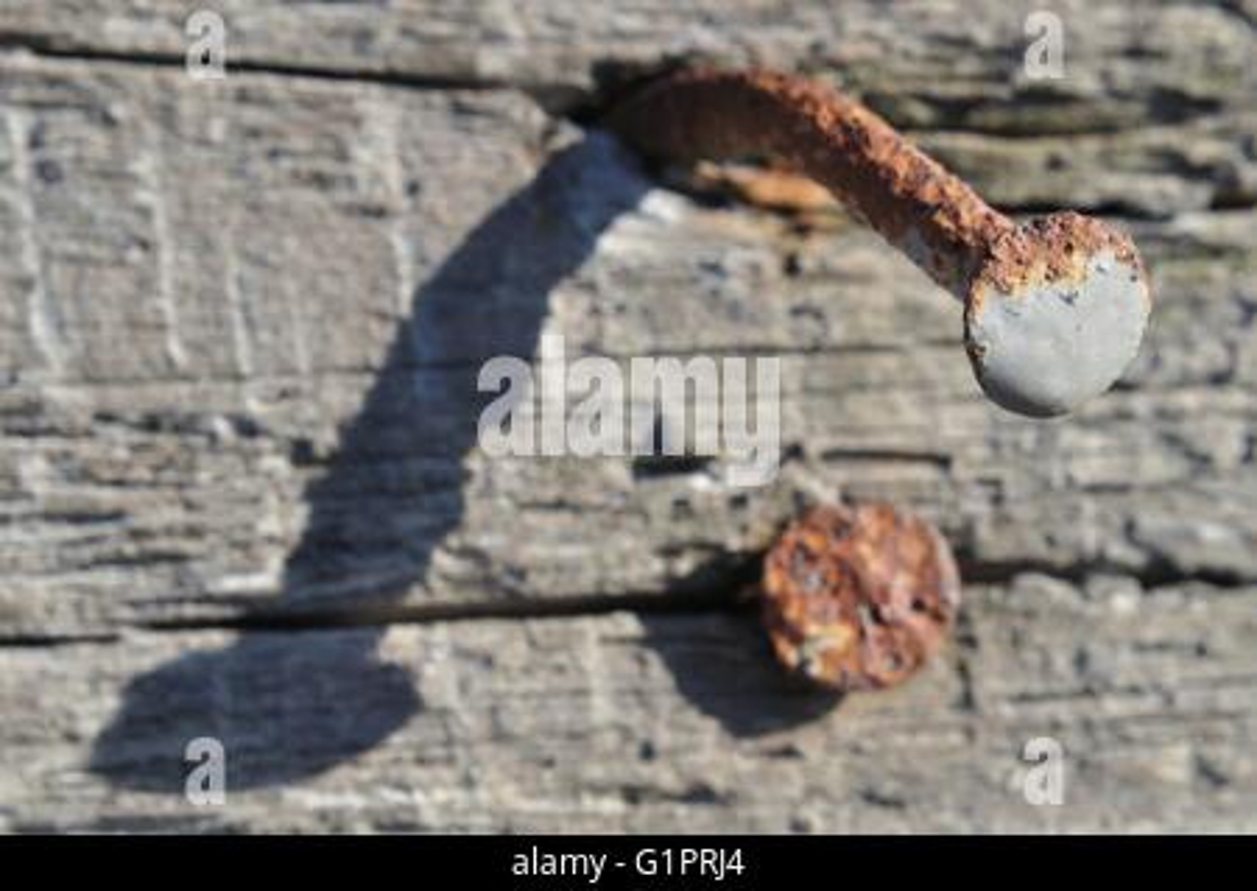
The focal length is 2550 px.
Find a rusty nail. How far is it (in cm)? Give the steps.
Pixel: (934, 216)
Endpoints: (671, 76), (1135, 350)
Span in pixels = sqrt((1135 - 671)^2 + (350 - 76)^2) = 539 px
Actual span ≈ 2.4 cm
Distance = focal length * actual span / span in pixels = 2550 * 2.4 / 539 = 11.4 cm
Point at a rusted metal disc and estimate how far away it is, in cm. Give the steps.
Pixel: (858, 596)
Endpoints: (766, 618), (956, 573)
Span in pixels = sqrt((956 - 766)^2 + (618 - 573)^2) = 195 px
Actual span ≈ 1.1 cm
Distance = focal length * actual span / span in pixels = 2550 * 1.1 / 195 = 14.4 cm
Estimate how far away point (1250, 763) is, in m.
0.147
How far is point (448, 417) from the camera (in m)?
0.138
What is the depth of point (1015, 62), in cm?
13.9
